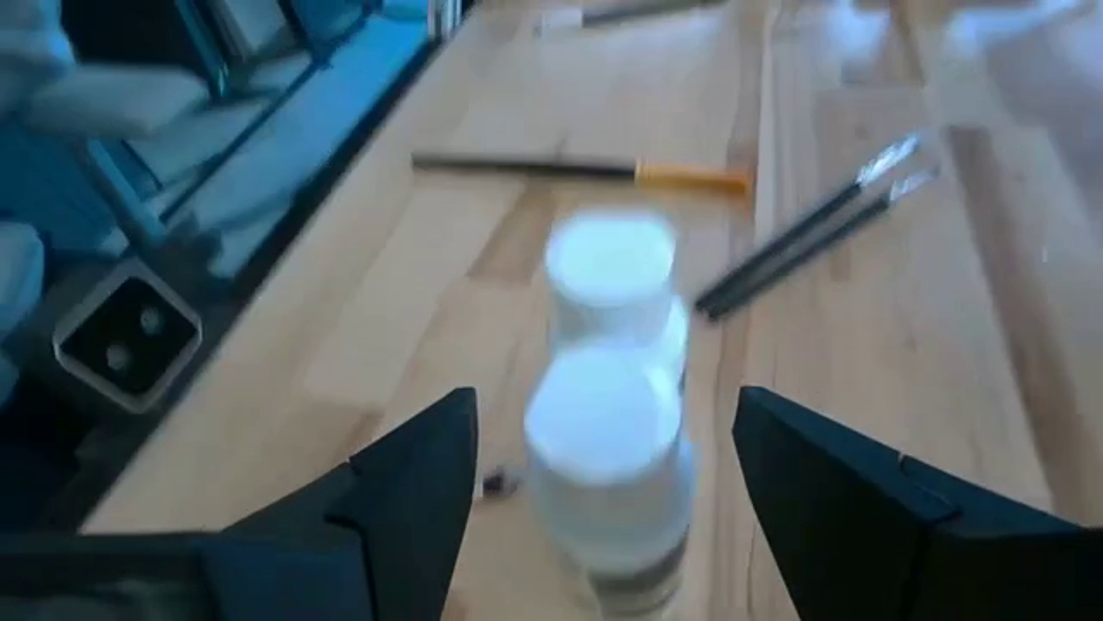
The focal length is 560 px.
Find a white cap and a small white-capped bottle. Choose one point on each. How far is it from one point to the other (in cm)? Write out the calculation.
White cap: at (610, 247), depth ≈ 11.6 cm
Small white-capped bottle: at (610, 449), depth ≈ 8.7 cm
Offset across the image ≈ 3.5 cm
Depth offset = 11.6 − 8.7 = 2.9 cm
Total distance = √(offset across the image² + depth offset²) = √(3.5² + 2.9²) = 4.5 cm
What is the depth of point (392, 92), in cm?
38.0
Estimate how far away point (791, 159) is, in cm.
27.8
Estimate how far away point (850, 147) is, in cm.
27.9
